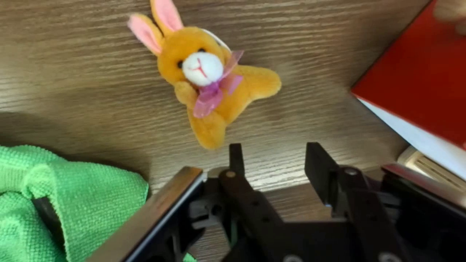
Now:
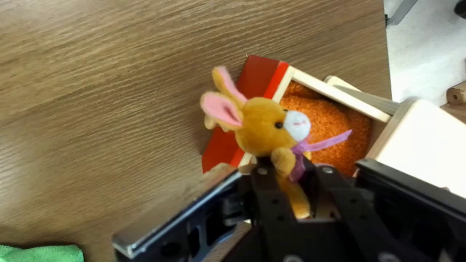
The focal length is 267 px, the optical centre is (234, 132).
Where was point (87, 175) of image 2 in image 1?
hidden
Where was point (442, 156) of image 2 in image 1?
out of view
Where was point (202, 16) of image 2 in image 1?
out of view
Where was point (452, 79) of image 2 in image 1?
out of view
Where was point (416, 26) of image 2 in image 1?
out of view
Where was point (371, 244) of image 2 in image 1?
on the gripper
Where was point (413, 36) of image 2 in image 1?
out of view
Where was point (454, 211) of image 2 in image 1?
on the gripper
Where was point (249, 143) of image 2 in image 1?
moved
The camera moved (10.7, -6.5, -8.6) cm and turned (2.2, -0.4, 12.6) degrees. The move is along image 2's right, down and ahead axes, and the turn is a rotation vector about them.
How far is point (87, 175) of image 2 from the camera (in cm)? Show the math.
Same point in image 1: hidden, so can't triangulate
Depth by eye: about 25.6 cm
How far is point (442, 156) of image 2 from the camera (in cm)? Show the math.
Same point in image 1: out of view, so can't triangulate
Depth by eye: about 19.1 cm
